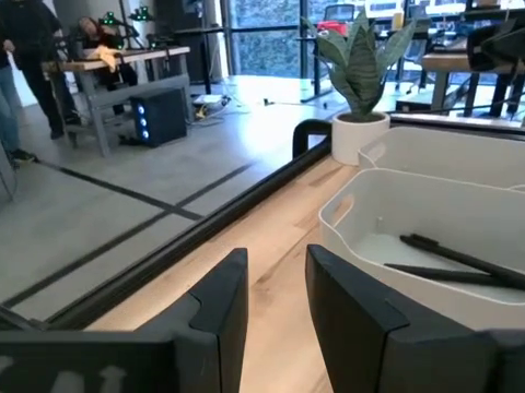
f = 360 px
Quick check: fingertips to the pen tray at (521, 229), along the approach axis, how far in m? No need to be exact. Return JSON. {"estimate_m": 0.20}
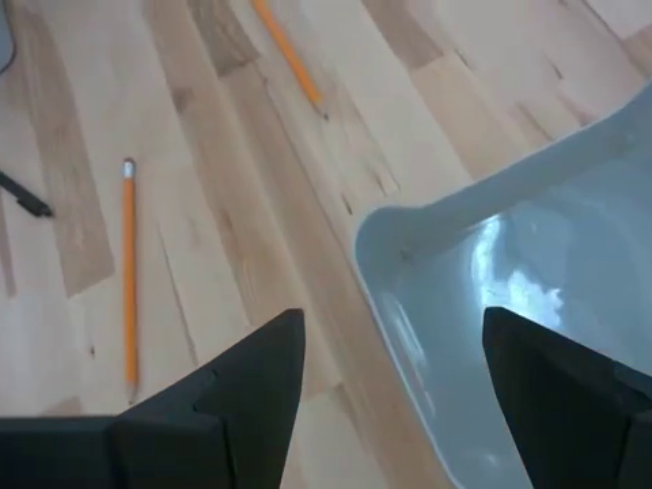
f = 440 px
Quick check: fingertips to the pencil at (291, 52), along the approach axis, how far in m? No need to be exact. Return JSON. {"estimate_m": 0.29}
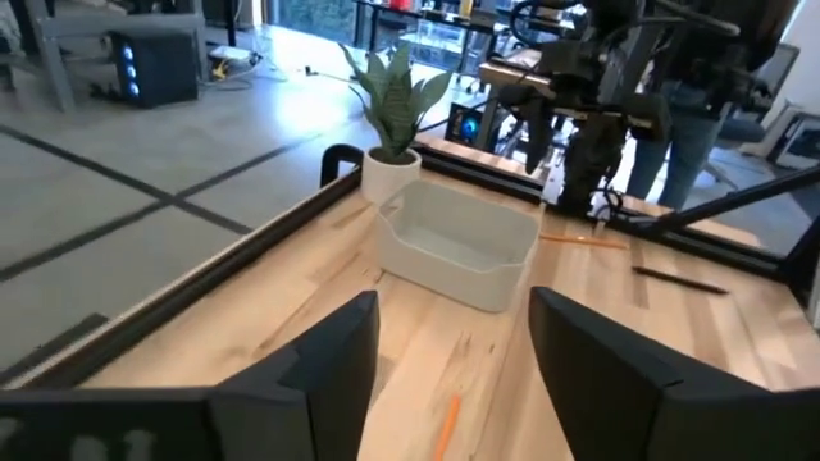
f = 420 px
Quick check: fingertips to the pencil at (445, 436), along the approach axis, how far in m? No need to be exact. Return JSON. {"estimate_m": 0.19}
